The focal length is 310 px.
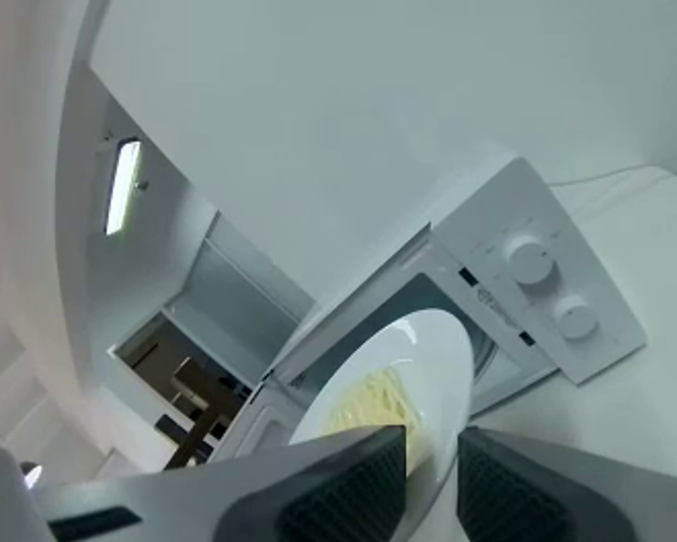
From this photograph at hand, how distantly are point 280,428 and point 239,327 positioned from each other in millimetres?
4686

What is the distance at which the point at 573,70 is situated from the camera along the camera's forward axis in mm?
433

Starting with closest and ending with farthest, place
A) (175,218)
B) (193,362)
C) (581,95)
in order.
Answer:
(581,95)
(193,362)
(175,218)

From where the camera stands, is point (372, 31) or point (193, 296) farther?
point (193, 296)

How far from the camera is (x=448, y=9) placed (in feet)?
1.592

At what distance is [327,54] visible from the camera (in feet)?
2.057

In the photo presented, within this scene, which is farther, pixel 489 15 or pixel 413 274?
pixel 489 15

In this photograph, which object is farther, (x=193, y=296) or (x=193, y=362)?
(x=193, y=296)

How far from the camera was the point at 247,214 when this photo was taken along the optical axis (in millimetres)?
931

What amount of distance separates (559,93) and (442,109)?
0.805ft

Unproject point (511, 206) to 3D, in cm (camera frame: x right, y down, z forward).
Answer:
(13.9, -5.5, 22.5)

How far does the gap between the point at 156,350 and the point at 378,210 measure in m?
4.824

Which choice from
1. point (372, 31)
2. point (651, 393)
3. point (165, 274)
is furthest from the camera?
point (165, 274)

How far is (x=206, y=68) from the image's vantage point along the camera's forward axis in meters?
0.760

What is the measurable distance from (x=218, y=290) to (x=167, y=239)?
1.002 m

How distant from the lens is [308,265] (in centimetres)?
93.4

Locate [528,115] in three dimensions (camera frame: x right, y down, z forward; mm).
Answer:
(365, -325, 515)

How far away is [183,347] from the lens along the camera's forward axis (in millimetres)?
4720

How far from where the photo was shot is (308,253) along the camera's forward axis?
91.1 centimetres

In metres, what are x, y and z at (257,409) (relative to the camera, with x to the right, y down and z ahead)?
(-0.124, 0.197, 0.442)

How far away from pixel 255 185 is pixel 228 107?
217 mm

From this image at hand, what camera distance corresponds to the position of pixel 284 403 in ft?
1.544

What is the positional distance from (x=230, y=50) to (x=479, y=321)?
84.2cm
